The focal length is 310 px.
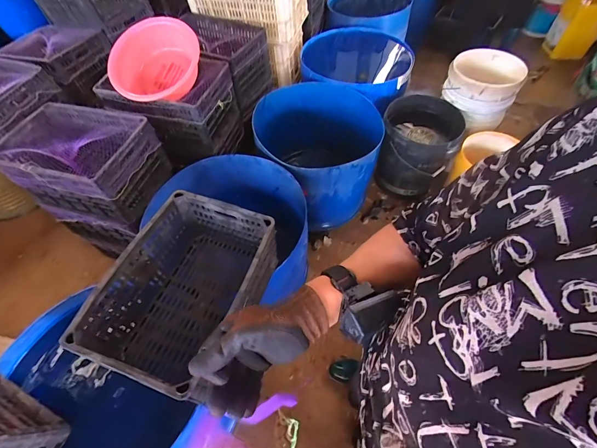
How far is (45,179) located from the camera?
965 millimetres

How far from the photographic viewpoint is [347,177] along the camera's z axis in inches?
49.29

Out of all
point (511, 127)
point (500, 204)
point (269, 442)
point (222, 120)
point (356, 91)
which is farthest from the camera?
point (511, 127)

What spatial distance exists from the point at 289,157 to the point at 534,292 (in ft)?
5.33

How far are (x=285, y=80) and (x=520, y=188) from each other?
1.74m

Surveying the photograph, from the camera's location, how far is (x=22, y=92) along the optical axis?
1141 mm

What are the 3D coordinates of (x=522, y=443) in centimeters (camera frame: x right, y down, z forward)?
(11.8, 11.5, 16.1)

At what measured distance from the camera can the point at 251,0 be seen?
1.39m

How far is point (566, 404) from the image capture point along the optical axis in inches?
5.04

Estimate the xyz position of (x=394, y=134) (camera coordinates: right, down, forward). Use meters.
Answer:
(0.421, -0.392, 1.339)

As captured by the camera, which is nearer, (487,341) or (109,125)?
(487,341)

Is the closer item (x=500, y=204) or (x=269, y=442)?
(x=500, y=204)

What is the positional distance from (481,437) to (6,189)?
7.138ft

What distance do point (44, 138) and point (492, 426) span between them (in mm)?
1484

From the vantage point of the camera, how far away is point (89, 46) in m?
1.37

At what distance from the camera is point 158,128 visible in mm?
1244

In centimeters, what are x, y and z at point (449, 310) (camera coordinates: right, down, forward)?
(9.9, 5.7, 20.0)

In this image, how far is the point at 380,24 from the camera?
1896mm

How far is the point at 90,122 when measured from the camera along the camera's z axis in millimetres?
1104

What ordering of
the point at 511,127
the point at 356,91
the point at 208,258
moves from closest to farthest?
the point at 208,258 < the point at 356,91 < the point at 511,127

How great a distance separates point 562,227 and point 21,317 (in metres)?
1.71

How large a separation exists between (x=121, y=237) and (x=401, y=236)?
1.16m

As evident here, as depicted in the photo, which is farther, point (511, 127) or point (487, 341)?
point (511, 127)
